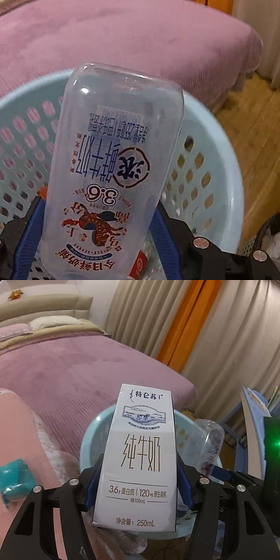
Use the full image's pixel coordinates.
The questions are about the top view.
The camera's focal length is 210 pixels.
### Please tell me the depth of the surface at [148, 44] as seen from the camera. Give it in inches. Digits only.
24.0

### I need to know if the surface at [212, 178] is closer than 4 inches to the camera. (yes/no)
No.

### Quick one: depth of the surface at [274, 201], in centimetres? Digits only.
83.2

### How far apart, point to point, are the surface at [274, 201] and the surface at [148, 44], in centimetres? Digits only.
86.1

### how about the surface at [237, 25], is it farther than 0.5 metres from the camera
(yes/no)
Yes.

